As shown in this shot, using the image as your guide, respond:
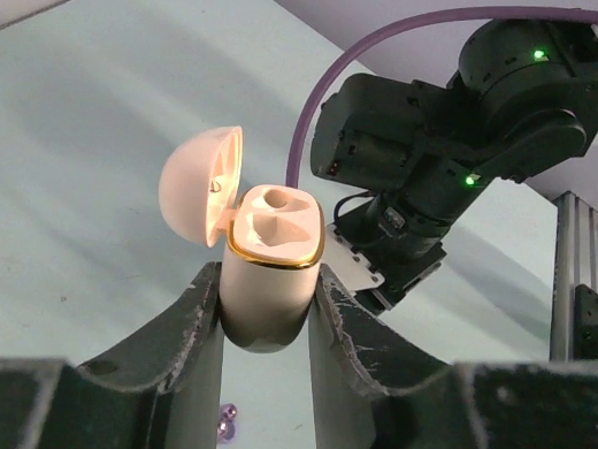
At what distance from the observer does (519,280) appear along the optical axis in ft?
2.133

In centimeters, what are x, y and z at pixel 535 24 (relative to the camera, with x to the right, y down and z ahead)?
(13.4, -11.4, 28.4)

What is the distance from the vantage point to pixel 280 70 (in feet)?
2.193

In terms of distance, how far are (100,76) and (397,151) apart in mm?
363

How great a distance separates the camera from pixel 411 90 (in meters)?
0.306

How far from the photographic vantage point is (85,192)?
1.423 feet

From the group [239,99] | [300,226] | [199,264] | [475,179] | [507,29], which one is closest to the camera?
[300,226]

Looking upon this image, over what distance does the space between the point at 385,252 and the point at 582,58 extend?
17.8cm

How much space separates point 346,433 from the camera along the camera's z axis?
6.5 centimetres

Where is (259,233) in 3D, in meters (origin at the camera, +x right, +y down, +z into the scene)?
(-0.009, 0.002, 0.112)

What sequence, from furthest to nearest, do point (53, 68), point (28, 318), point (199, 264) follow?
point (53, 68) → point (199, 264) → point (28, 318)

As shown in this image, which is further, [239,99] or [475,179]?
[239,99]

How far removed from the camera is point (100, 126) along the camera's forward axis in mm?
481

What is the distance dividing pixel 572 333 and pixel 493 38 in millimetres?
472

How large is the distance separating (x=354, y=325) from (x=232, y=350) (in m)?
0.339

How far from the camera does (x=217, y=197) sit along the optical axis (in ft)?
0.361

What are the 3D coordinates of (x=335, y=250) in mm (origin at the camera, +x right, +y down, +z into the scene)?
(27, 19, 379)

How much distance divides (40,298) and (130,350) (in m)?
0.333

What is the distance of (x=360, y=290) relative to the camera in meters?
0.371

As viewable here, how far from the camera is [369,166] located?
1.018ft

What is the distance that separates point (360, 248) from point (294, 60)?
40.9 centimetres

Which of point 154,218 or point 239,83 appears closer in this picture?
point 154,218

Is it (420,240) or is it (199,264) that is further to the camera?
(199,264)
